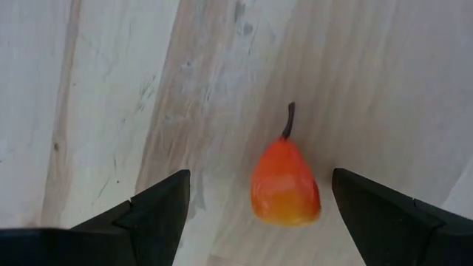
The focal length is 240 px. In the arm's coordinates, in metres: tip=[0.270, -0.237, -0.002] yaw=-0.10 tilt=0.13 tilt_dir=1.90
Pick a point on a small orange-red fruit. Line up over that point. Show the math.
Small orange-red fruit: at (284, 184)
Going straight down, the gripper lands at: (260, 177)
Offset right in the image ≈ 0.008 m
Offset up in the image ≈ 0.006 m, after correcting for the viewing angle (in raw pixels, the point is below the landing spot)
Image right, in the arm's axes = (cos(yaw), sin(yaw)) = (cos(-0.10), sin(-0.10)) = (0.995, -0.100)
Image up, in the arm's axes = (-sin(yaw), cos(yaw)) = (0.100, 0.995)
Move = offset right * image right + offset up * image up = 0.008 * (0.995, -0.100) + 0.006 * (0.100, 0.995) = (0.009, 0.005) m
Goal = tip + move = (0.270, -0.237) + (0.009, 0.005) = (0.279, -0.232) m
Distance to move = sqrt(0.009^2 + 0.005^2) = 0.010 m
Lined up already (within 0.02 m)? 0.010 < 0.02, so yes
